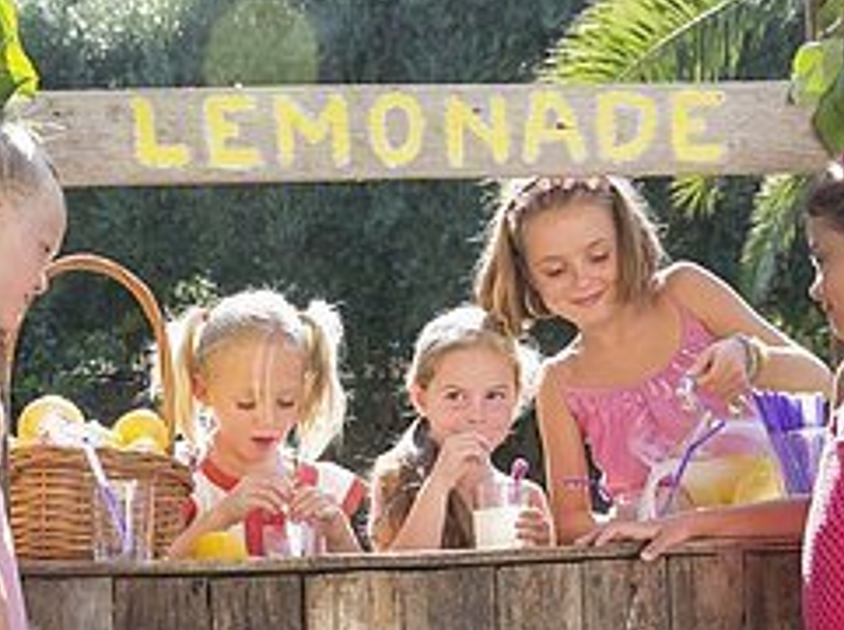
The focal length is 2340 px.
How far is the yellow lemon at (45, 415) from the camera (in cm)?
347.1
